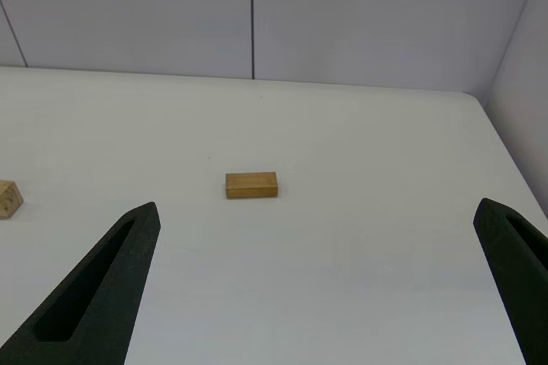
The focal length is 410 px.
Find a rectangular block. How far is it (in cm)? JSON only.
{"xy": [251, 185], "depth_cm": 45.1}
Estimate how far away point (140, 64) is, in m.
0.672
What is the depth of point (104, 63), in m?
0.678
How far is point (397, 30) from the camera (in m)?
0.600
